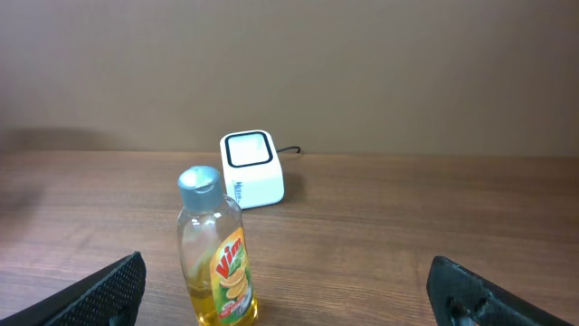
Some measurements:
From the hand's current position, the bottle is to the left.
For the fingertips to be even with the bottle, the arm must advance 12 centimetres.
